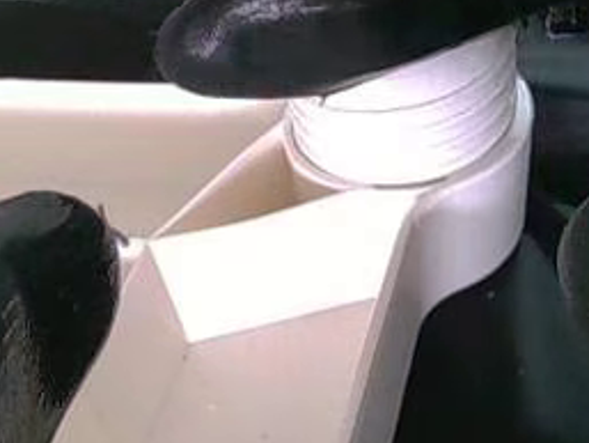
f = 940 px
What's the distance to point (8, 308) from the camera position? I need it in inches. 2.9 inches.
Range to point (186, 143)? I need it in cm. 22.8 centimetres from the camera.
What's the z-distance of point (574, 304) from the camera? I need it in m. About 0.104 metres.
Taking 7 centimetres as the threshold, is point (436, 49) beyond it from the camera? Yes
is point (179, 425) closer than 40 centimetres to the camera Yes
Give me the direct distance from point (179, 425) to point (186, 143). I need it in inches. ~2.8 inches
